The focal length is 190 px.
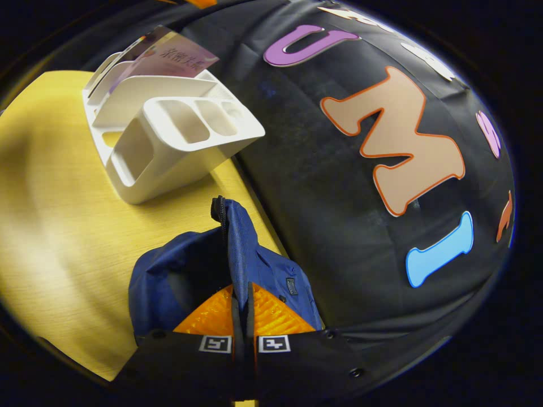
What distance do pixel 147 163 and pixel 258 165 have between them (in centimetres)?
40.2

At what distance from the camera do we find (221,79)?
1.451 feet

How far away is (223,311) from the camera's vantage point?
3.54 inches

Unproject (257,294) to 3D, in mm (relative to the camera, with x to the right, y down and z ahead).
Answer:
(-8, 74, 115)

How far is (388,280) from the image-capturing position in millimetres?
423

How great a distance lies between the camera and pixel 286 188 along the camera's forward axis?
51.8cm

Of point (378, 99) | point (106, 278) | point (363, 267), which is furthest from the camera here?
point (363, 267)

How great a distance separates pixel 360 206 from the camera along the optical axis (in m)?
0.43

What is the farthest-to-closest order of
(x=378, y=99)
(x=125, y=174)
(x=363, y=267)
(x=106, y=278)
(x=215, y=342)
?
1. (x=363, y=267)
2. (x=378, y=99)
3. (x=125, y=174)
4. (x=106, y=278)
5. (x=215, y=342)

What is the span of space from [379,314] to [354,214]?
0.44 metres

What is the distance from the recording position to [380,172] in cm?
38.1

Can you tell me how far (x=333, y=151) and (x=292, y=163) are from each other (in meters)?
0.12

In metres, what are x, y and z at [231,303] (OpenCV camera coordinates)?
(-0.024, 0.075, 0.100)

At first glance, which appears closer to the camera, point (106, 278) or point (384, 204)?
point (106, 278)

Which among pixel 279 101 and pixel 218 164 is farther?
pixel 279 101

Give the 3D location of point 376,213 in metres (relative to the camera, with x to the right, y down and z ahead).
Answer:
(0.275, 0.028, 0.414)

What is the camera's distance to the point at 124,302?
0.12 metres

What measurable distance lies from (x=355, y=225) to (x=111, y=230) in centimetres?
51.3

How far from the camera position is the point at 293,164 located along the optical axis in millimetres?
491

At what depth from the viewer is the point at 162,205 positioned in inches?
10.14

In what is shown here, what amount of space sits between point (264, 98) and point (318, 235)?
0.49 meters

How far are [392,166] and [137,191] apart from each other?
1.662 feet

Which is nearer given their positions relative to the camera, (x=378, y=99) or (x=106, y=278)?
(x=106, y=278)
